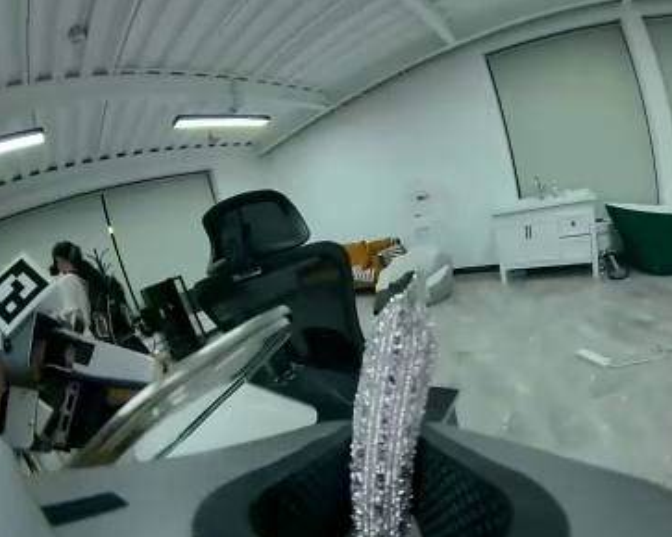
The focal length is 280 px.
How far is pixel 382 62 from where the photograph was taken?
10.312 ft

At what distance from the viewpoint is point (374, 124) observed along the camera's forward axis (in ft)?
11.87

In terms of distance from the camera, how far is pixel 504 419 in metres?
1.04

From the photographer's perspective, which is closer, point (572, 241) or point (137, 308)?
point (572, 241)

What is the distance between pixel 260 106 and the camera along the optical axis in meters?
3.70

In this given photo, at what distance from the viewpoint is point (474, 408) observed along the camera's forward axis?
1.19 m

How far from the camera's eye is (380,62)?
10.334 feet

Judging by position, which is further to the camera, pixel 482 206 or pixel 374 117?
pixel 374 117

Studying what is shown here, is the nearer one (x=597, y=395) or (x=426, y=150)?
(x=597, y=395)

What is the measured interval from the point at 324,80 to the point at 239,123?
1232 mm

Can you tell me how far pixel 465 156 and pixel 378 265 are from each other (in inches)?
67.41

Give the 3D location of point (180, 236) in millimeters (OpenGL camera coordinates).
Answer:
(-2498, 529, -4360)

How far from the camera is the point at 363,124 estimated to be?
372.8cm

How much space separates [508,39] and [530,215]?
2.10 metres

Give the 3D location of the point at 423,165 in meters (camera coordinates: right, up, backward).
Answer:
(1.065, 1.324, -3.330)

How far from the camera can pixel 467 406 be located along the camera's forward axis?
122.2 cm

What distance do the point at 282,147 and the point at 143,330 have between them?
3.71 meters
